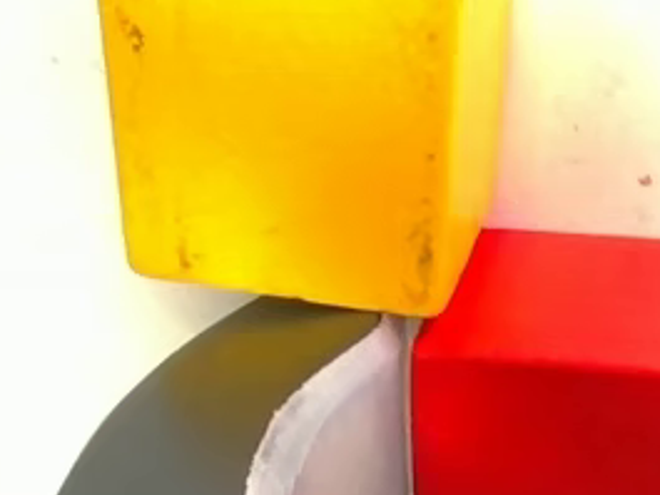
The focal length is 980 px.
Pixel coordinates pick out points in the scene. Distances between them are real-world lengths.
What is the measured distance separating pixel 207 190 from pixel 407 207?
24 millimetres

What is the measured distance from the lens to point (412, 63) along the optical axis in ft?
0.339

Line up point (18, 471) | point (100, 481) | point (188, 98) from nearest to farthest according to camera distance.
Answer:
point (100, 481)
point (188, 98)
point (18, 471)

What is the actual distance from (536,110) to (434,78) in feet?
0.133

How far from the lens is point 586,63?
13.5 centimetres

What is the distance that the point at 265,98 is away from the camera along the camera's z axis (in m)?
0.109

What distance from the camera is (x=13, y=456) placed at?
0.646ft

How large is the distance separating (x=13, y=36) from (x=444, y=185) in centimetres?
8.6

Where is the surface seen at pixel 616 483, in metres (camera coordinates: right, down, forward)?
(0.033, 0.027, 0.108)

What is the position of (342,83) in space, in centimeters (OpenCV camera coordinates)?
(0.1, -1.7, 10.6)

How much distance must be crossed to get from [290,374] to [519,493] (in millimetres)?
34

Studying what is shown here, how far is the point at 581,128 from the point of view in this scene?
0.454 feet

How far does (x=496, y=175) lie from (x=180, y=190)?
50mm

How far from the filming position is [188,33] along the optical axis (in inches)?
4.28

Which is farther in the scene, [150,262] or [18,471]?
[18,471]

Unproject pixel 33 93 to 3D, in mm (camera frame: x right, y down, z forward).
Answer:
(-47, -24, 163)

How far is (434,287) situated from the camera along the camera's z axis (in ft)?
0.362

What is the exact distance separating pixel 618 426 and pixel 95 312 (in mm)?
103

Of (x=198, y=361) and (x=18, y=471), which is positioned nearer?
(x=198, y=361)

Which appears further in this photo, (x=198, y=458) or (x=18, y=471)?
(x=18, y=471)

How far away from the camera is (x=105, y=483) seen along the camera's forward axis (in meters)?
0.088

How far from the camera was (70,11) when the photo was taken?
0.156 metres

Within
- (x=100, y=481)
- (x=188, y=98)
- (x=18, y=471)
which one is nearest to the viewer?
(x=100, y=481)
